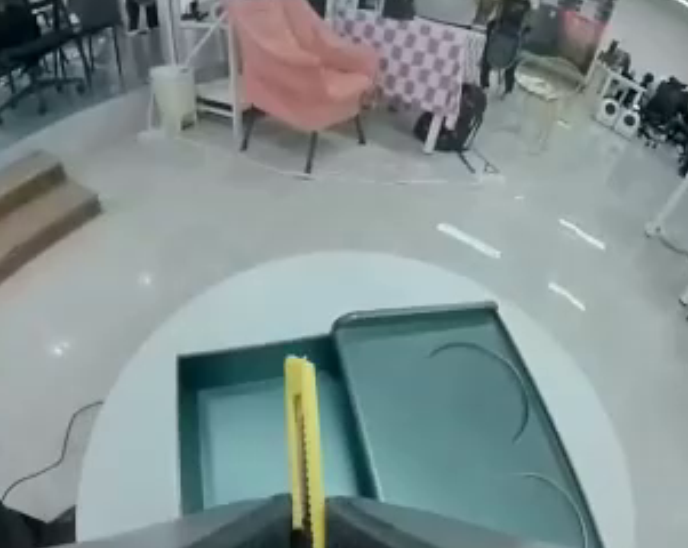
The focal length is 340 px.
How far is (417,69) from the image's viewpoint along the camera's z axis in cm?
208.2

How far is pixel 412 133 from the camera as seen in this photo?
2677 millimetres

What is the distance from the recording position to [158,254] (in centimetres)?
140.5

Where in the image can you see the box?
[236, 425]

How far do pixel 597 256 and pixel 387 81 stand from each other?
5.739 feet

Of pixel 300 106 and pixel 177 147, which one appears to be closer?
pixel 300 106

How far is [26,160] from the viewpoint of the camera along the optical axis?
59.05 inches

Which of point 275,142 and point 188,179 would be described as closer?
point 188,179

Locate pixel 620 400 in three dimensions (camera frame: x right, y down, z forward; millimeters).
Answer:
(1204, 502, 1218)

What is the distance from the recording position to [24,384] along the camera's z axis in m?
0.87

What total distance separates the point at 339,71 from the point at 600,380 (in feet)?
7.12

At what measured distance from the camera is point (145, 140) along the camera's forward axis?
216.7 cm

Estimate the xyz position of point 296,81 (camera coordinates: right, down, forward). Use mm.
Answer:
(-232, -1005, 1689)

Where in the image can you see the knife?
[298, 466]

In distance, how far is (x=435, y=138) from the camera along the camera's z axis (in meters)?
2.36

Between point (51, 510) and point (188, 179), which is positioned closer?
point (51, 510)

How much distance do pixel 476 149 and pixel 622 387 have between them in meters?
2.04

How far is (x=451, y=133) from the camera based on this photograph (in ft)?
7.93

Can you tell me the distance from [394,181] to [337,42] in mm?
959
